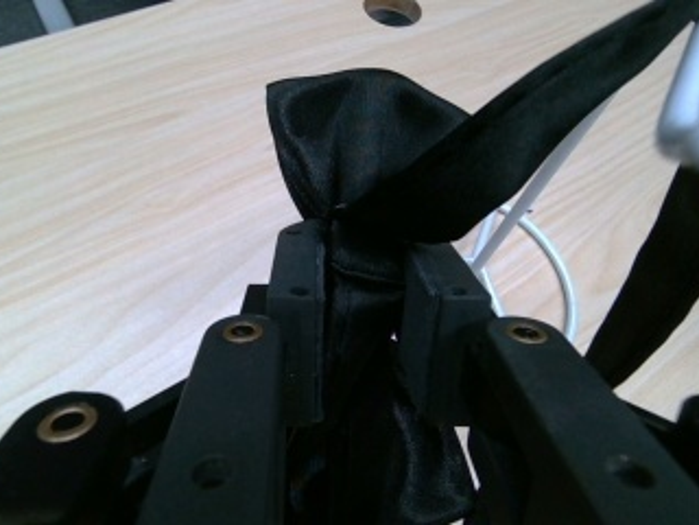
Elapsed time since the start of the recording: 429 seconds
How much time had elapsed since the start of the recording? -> 429 seconds
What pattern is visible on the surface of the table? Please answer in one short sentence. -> The table has a pale wood-grain pattern of fine streaks.
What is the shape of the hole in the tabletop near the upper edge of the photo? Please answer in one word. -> Round
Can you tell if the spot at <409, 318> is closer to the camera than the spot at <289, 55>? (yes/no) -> yes
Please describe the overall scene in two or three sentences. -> A black two-fingered gripper is holding a piece of shiny black fabric above a light wooden surface. A long strip of the fabric extends towards the upper right, where parts of a white or silver frame are visible. A dark area can be seen beyond the edge of the surface in the upper left corner.
